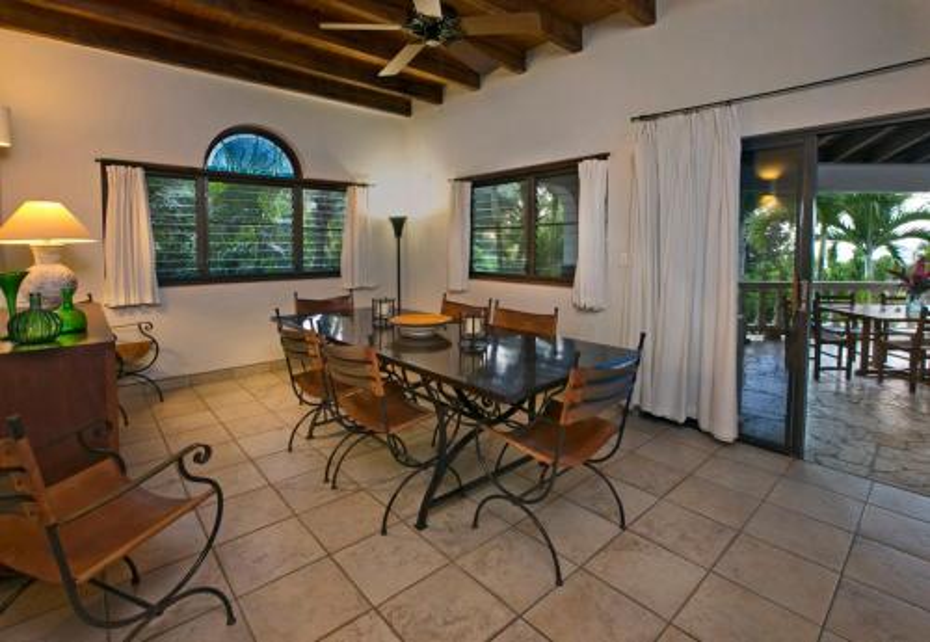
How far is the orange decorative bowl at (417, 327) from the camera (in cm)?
280.7
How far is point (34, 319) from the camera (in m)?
1.868
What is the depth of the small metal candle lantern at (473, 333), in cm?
254.4
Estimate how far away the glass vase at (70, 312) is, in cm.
218.8
